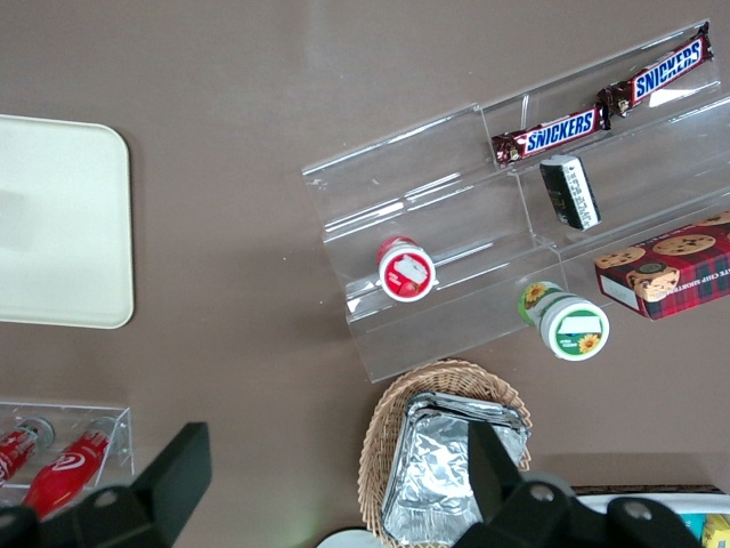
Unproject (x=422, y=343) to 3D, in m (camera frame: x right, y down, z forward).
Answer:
(0.056, 0.080, 0.500)

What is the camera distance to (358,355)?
0.614 m

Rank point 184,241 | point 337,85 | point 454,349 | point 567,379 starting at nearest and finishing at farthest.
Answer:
point 454,349 → point 337,85 → point 184,241 → point 567,379

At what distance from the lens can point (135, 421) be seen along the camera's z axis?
0.633m

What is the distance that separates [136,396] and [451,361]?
433 mm

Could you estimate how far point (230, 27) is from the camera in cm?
50.9

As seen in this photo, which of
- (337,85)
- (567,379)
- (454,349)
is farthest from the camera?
(567,379)

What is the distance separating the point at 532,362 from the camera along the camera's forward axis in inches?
24.62

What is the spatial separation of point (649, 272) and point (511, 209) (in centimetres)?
20.4

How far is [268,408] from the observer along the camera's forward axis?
631mm

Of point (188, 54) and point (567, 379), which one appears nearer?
point (188, 54)

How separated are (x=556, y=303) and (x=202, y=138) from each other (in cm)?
43.2

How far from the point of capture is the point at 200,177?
1.814 feet

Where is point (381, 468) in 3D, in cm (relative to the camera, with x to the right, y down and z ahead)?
(1.3, 27.0, 61.8)

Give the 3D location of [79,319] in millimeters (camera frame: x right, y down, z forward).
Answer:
(-380, 63, 592)

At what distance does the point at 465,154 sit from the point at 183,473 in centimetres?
50.1

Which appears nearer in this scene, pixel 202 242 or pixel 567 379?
pixel 202 242

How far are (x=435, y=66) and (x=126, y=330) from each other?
1.680 feet

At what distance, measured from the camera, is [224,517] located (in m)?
0.670

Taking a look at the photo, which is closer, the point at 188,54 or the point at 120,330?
the point at 188,54

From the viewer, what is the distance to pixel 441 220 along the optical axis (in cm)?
57.1

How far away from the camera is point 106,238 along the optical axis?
1.863 feet

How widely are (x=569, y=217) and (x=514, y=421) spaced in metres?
0.261
